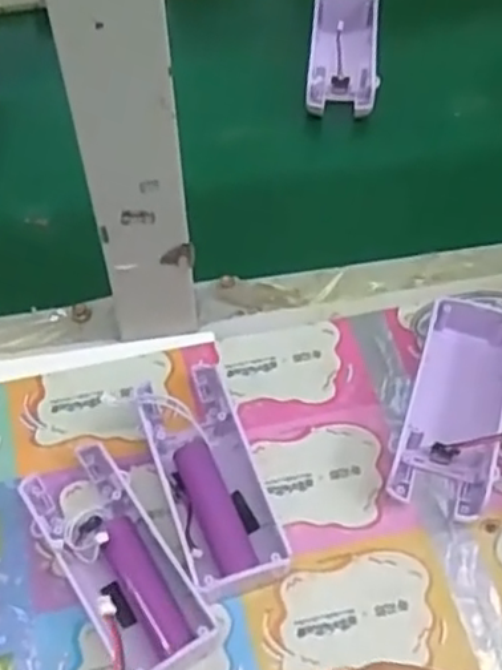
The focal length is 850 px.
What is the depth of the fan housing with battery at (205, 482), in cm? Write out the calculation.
Edge pixels: (148, 388), (231, 596)
Physical size ≈ 10.5 cm
Apparent size = √((231 - 148)² + (596 - 388)²) = 224 px
Distance from the camera = focal length × physical size / apparent size = 850 × 10.5 / 224 = 39.8 cm
